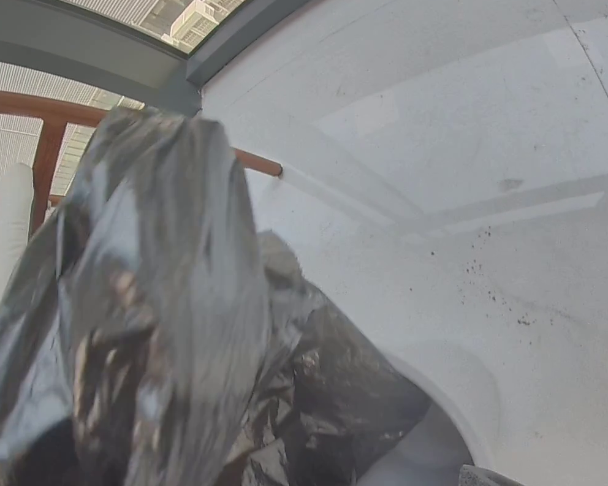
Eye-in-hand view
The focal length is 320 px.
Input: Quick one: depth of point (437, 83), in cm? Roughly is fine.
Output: about 41 centimeters
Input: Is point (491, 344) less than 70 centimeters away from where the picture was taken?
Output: yes
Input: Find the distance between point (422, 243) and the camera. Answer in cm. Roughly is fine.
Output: about 41 centimeters
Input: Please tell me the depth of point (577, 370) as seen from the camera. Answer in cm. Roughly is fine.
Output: about 27 centimeters
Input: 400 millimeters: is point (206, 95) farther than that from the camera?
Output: yes
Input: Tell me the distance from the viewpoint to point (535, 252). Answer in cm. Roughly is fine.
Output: about 32 centimeters
